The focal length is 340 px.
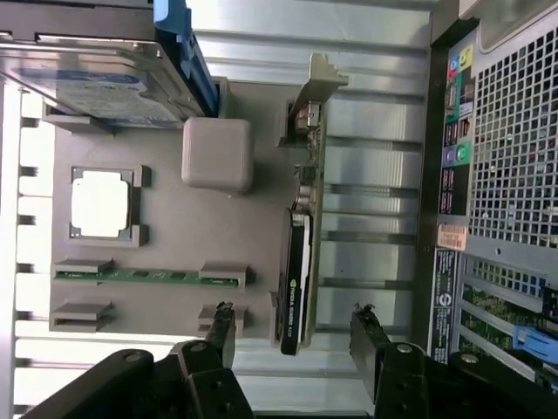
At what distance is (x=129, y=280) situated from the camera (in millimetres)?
253

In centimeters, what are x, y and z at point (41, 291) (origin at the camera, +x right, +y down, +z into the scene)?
(-19.7, 6.5, 28.2)

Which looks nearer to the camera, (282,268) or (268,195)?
(282,268)

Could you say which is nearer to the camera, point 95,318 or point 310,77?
point 310,77

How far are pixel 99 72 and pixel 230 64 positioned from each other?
0.15m

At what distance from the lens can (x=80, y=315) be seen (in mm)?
254

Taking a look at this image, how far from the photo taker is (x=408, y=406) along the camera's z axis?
7.5cm

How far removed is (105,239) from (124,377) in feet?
0.67

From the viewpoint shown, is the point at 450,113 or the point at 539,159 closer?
the point at 539,159

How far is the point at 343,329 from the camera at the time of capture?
0.965ft

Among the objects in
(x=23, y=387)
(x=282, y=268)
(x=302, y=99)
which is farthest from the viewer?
(x=23, y=387)

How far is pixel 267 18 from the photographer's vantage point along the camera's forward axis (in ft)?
0.93

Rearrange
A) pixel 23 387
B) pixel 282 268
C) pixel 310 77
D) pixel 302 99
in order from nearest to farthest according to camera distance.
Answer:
pixel 310 77
pixel 302 99
pixel 282 268
pixel 23 387

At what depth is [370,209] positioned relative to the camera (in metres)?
0.29

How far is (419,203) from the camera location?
27.7 centimetres

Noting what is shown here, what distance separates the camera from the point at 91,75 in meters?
0.16

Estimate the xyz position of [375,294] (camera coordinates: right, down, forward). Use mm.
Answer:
(83, 69, 294)

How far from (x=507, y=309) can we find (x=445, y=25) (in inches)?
7.96

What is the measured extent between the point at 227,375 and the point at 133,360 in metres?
0.03

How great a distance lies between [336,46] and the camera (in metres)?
0.29

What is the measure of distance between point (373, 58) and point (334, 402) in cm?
29.6

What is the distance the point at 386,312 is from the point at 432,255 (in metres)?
0.06

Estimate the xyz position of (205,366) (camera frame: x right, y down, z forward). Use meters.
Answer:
(-0.020, 0.041, 0.092)
